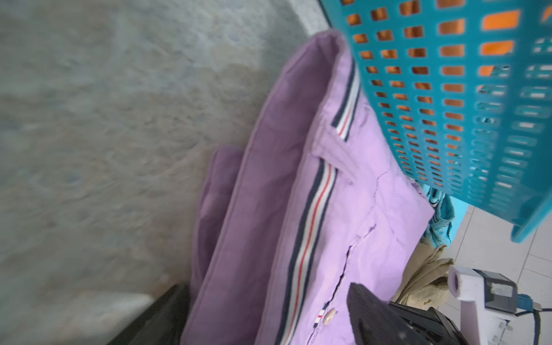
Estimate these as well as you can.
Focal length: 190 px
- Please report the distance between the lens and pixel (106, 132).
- 6.0 cm
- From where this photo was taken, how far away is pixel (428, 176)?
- 19.4 cm
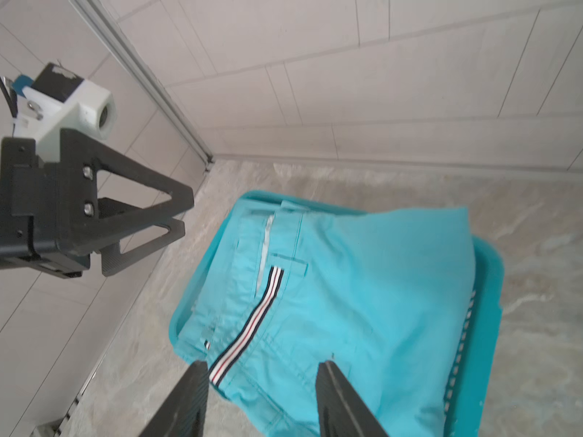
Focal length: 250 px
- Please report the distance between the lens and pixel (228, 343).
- 27.9 cm
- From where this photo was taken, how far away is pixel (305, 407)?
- 23.8 cm
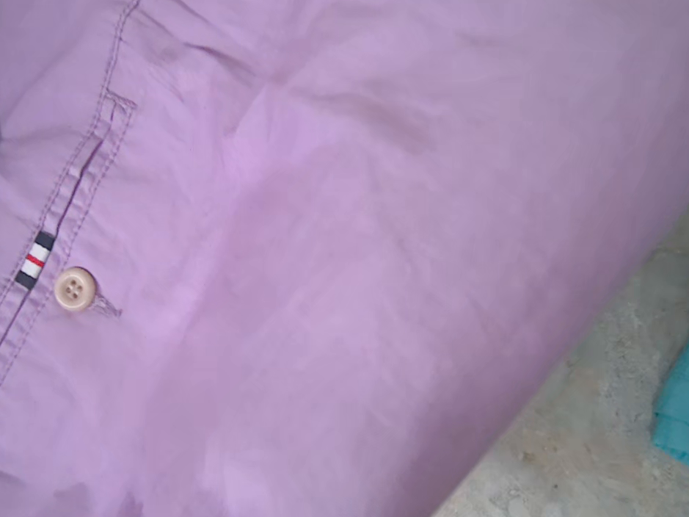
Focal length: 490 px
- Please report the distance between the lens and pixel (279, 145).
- 16.6 cm
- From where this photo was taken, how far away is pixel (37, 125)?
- 19.6 cm
